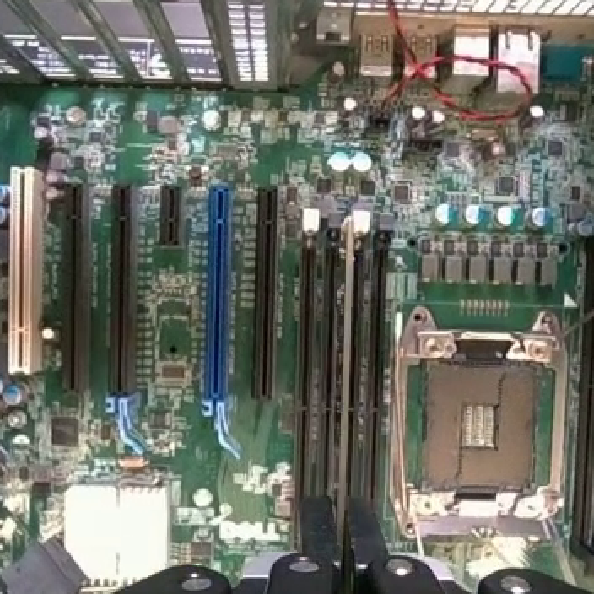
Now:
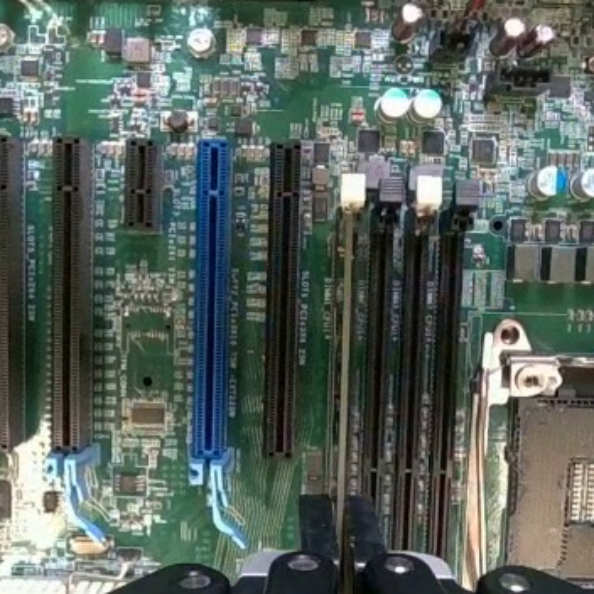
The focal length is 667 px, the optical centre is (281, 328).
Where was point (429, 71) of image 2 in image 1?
[364, 139]
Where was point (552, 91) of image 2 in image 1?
[447, 153]
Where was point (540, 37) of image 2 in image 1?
[435, 119]
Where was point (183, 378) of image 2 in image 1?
[197, 347]
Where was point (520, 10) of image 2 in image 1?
[425, 99]
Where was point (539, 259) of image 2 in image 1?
[437, 265]
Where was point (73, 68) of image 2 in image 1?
[124, 136]
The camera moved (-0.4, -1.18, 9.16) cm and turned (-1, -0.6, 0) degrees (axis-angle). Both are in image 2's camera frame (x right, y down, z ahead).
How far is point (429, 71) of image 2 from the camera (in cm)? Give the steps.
Same point in image 1: (364, 139)
Lens distortion: small
Corrected for the turn = (364, 139) rotated by (1, 0.6, 0) degrees = (372, 126)
Shift in x = 372 - 429 = -57 px
Pixels from centre = 372 - 281 = 91 px
Depth = (focal length * move right - pixels from centre * move ahead) / shift = (667 * (-0.4) - 91 * 9.16) / (-57) = (-266.8 - 833.56) / (-57) = -1100.36 / (-57) = 19.3 cm
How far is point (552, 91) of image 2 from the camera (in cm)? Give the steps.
Same point in image 1: (447, 153)
Lens distortion: small
Corrected for the turn = (447, 153) rotated by (1, 0.6, 0) degrees = (455, 140)
Shift in x = 455 - 552 = -97 px
Pixels from centre = 455 - 281 = 174 px
Depth = (focal length * move right - pixels from centre * move ahead) / shift = (667 * (-0.4) - 174 * 9.16) / (-97) = (-266.8 - 1593.84) / (-97) = -1860.64 / (-97) = 19.2 cm
